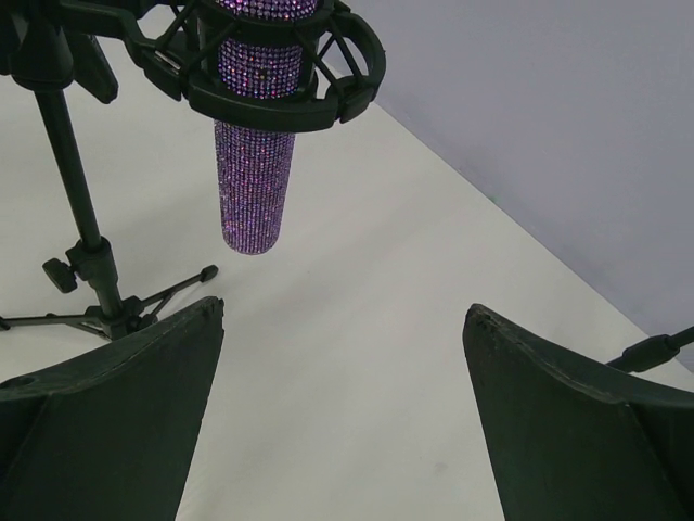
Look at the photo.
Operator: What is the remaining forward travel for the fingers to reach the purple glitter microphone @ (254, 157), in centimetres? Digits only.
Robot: 8.7
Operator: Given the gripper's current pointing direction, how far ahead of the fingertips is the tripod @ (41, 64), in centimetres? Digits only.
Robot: 7.4
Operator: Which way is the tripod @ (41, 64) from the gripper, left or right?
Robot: left
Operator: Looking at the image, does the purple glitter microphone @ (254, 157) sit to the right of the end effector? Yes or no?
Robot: No
